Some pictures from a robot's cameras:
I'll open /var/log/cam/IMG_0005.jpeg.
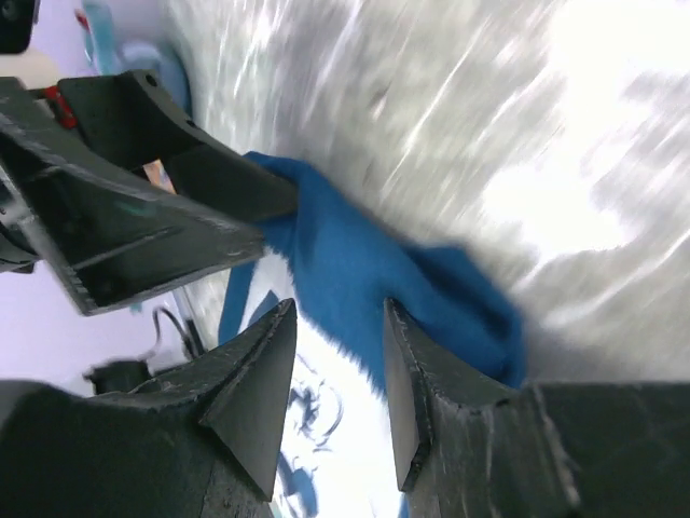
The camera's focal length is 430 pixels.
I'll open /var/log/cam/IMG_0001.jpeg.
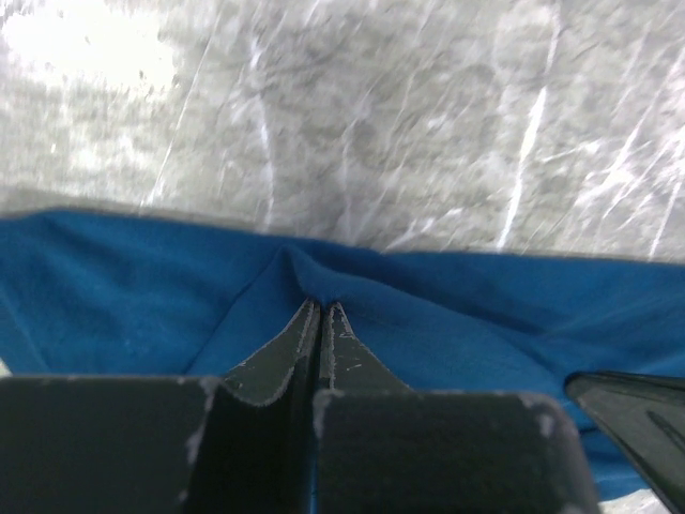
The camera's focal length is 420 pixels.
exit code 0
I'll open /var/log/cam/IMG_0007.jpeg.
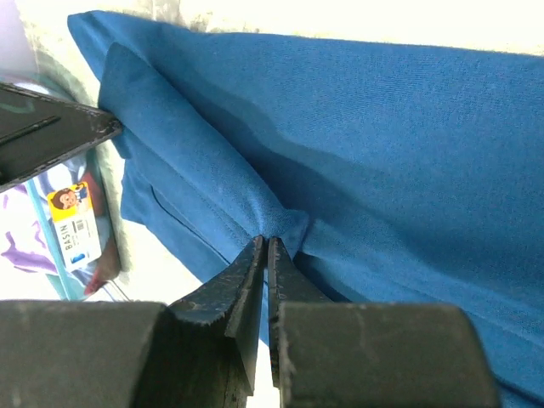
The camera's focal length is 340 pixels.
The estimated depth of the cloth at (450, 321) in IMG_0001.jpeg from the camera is 21.3 centimeters.
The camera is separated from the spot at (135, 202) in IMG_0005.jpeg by 17.7 centimeters.
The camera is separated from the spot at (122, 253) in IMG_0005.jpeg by 18.8 centimeters.
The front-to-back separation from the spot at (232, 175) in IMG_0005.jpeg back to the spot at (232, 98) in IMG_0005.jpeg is 9.6 centimeters.
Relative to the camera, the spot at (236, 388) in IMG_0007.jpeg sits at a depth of 7.1 centimeters.
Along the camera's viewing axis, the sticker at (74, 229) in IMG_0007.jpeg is 42.3 centimeters out.
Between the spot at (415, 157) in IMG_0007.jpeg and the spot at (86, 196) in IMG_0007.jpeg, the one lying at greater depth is the spot at (86, 196) in IMG_0007.jpeg.
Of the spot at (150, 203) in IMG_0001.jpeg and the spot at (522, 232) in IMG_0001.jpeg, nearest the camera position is the spot at (150, 203) in IMG_0001.jpeg.
